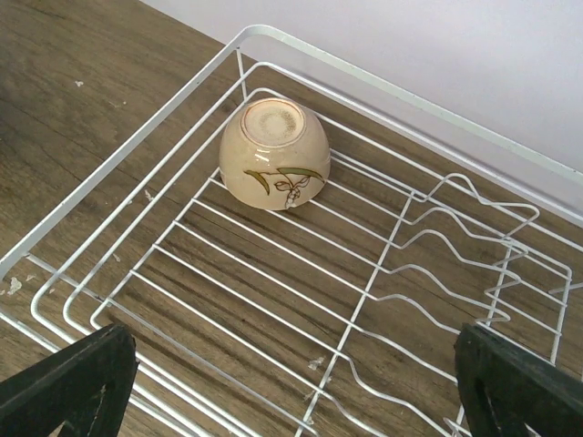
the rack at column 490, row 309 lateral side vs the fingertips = right
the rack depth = 13.5 in
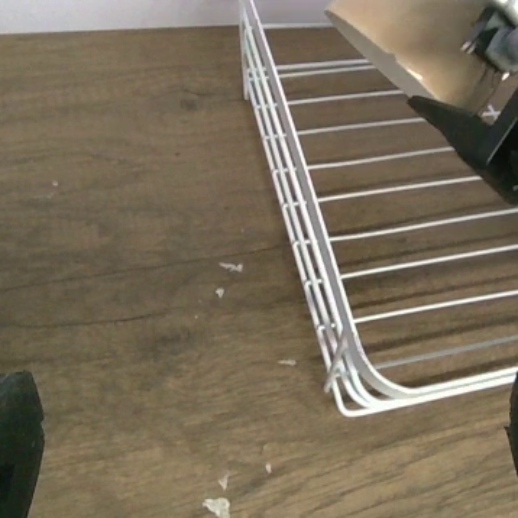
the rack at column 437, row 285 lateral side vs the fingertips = right
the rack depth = 15.1 in
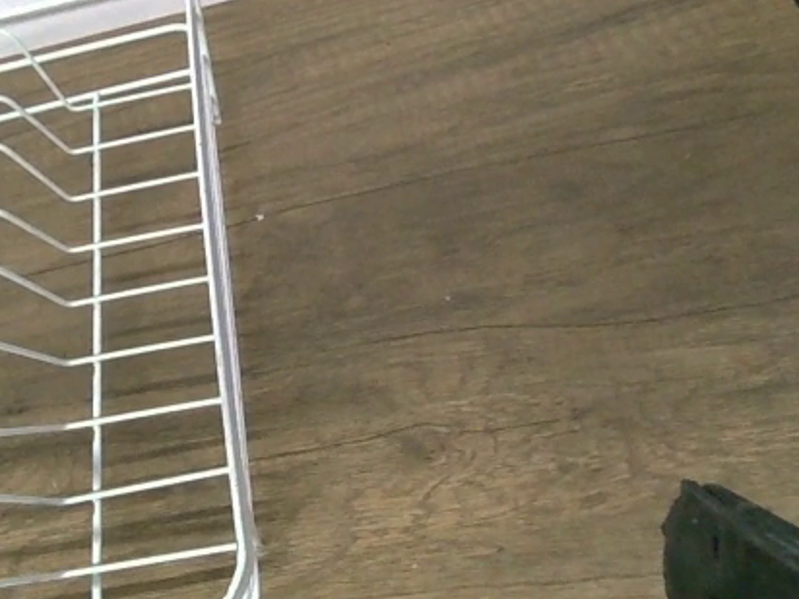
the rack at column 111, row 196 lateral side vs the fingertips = left
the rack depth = 16.1 in
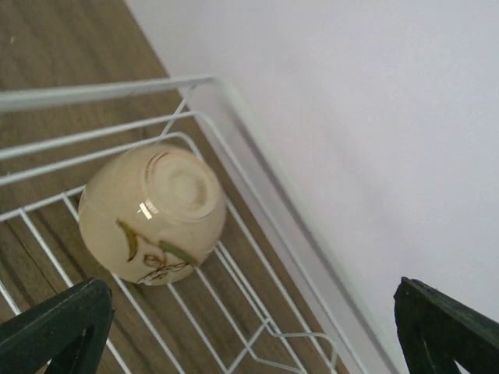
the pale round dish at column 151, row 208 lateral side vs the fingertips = left
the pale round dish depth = 7.9 in
